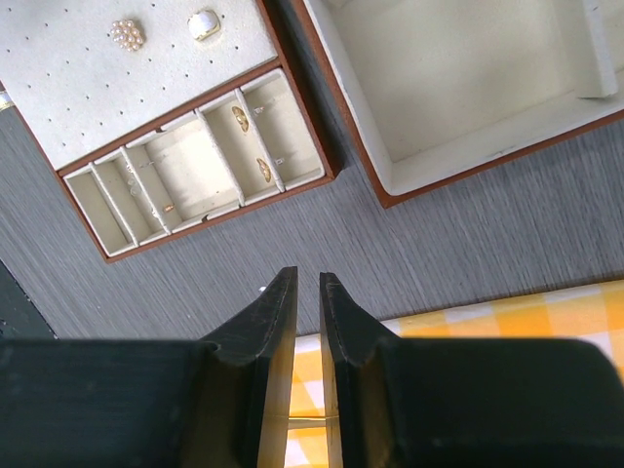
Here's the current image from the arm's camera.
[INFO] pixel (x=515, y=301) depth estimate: 8 in.
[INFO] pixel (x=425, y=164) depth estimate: 6 in.
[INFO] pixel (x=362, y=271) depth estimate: 9 in.
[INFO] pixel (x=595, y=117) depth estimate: 5 in.
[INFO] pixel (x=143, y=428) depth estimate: 1 in.
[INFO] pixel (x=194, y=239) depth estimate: 10 in.
